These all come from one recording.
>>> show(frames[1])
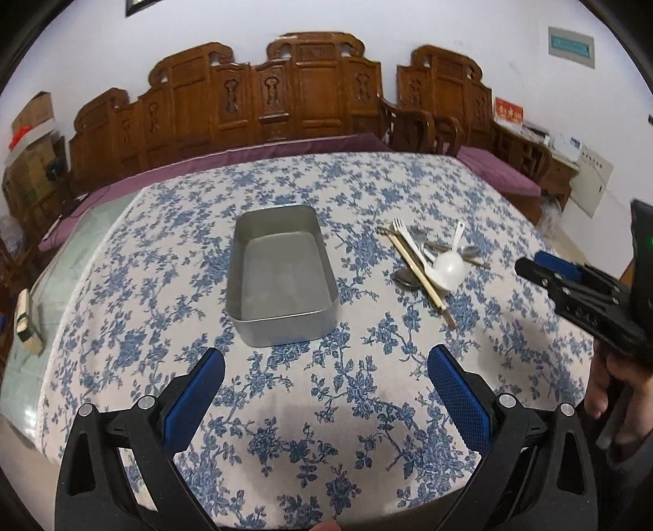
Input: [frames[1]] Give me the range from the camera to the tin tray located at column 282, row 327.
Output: about 25.0cm
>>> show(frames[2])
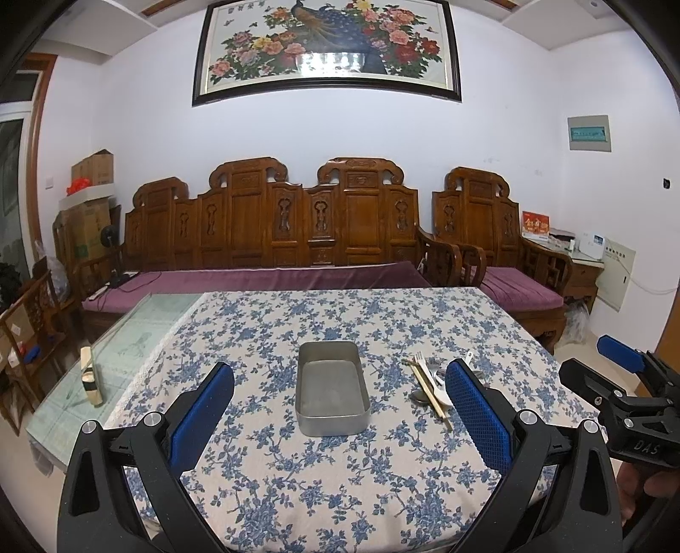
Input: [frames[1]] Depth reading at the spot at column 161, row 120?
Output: about 98.3cm
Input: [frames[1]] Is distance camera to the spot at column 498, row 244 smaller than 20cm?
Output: no
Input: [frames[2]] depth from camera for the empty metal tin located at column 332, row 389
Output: about 49.0cm
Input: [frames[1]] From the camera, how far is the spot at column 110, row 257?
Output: about 39.2cm
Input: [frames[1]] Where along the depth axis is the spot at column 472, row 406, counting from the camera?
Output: about 6.9cm
